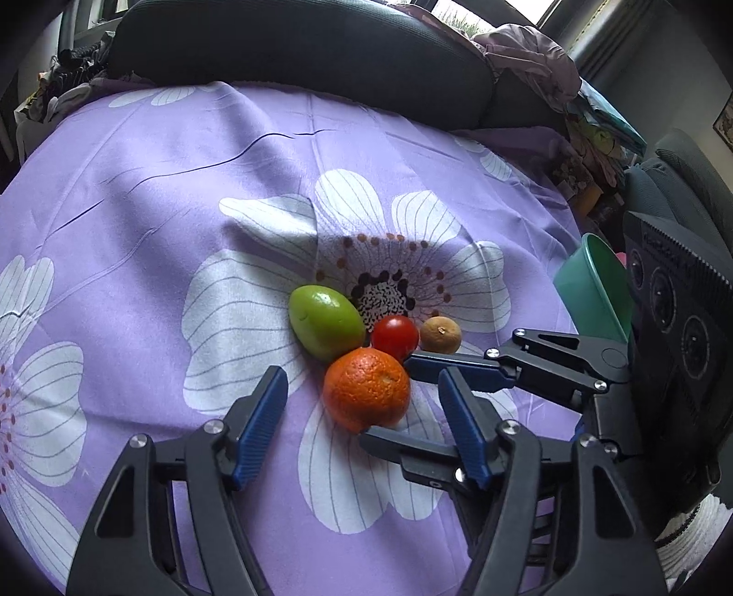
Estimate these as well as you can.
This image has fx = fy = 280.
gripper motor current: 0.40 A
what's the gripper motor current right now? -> 0.40 A
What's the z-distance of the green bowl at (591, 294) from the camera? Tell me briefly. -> Roughly 196 millimeters.
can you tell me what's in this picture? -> a few small round fruits sit on a purple floral cloth, with black and blue robot grippers reaching in and a green container off to the right.
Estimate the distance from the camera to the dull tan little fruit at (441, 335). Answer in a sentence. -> It's about 165 millimeters away.
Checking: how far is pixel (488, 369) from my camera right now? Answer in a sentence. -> I'd estimate 126 millimeters.
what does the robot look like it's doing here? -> it seems to be picking up the orange fruit.
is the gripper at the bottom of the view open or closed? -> it's open
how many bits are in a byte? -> eight bits
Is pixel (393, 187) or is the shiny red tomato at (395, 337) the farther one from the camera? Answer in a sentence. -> Pixel (393, 187), it's more distant.
